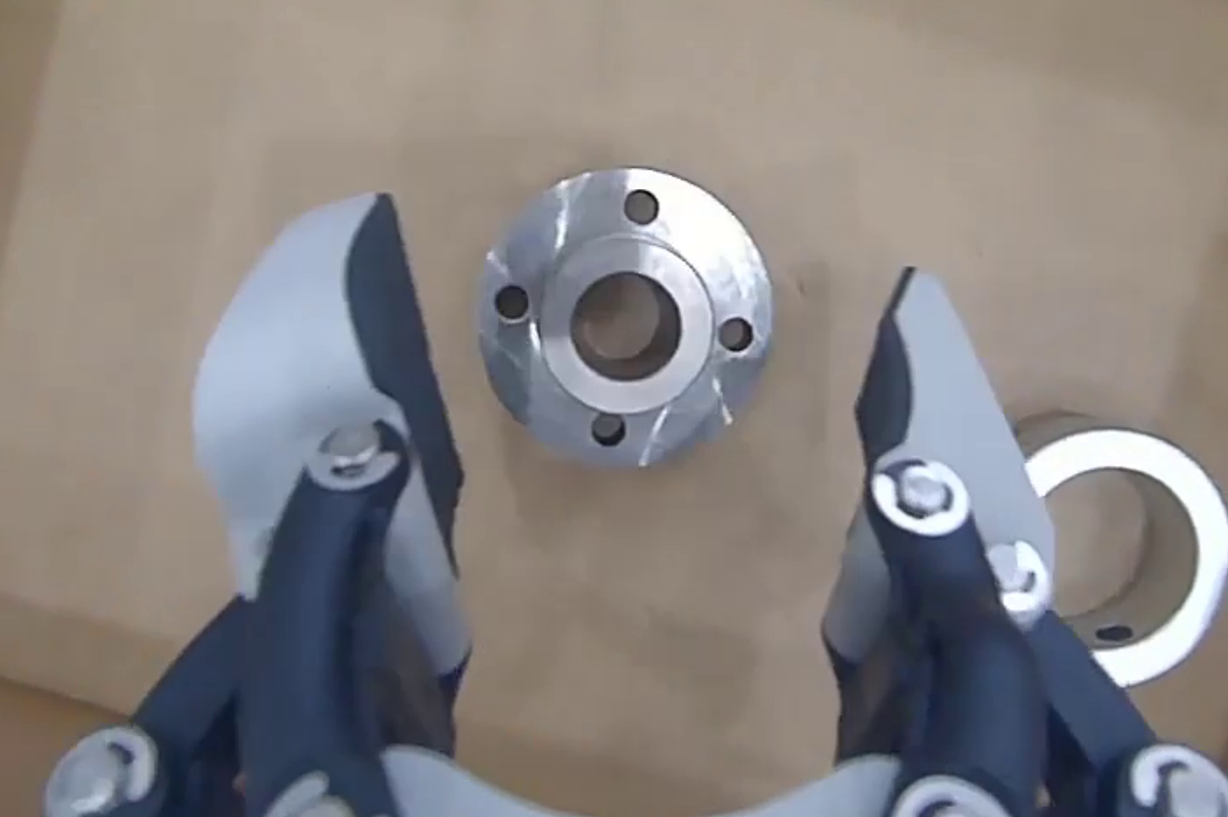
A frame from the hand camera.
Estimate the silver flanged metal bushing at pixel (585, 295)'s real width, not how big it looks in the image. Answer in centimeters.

5.5 cm.

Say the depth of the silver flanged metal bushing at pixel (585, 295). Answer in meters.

0.159 m.

